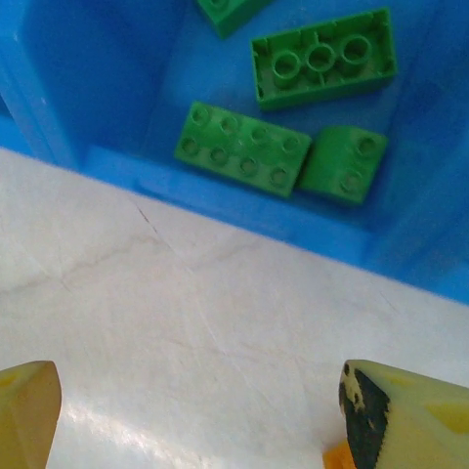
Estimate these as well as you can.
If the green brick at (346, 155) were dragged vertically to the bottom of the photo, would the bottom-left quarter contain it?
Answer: No
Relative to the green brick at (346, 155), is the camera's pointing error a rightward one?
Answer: No
